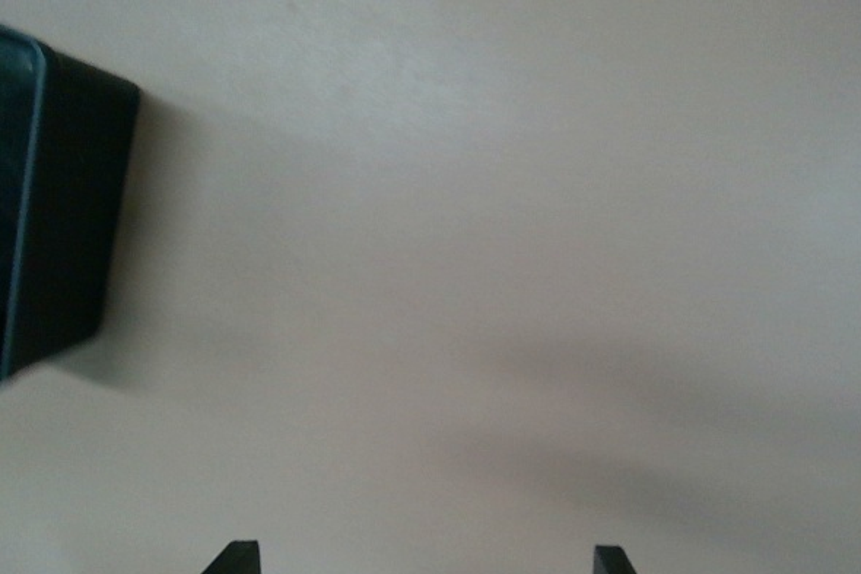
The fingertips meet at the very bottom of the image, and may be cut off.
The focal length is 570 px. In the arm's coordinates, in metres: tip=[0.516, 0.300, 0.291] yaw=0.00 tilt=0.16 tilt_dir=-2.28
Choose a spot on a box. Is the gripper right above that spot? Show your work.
Box: pixel (51, 219)
Where the gripper would land: (492, 338)
Gap right in the image ≈ -0.300 m
Gap up in the image ≈ 0.098 m
Image right, in the arm's axes = (cos(yaw), sin(yaw)) = (cos(0.00), sin(0.00)) = (1.000, 0.000)
Image up, in the arm's axes = (-sin(yaw), cos(yaw)) = (0.000, 1.000)
Move = gap right * image right + gap up * image up = -0.300 * (1.000, 0.000) + 0.098 * (0.000, 1.000) = (-0.300, 0.098) m
New position = tip + move = (0.516, 0.300) + (-0.300, 0.098) = (0.216, 0.398) m
Distance to move = sqrt((-0.300)^2 + 0.098^2) = 0.316 m
Lined up (within 0.02 m)? 0.316 >= 0.02, so no
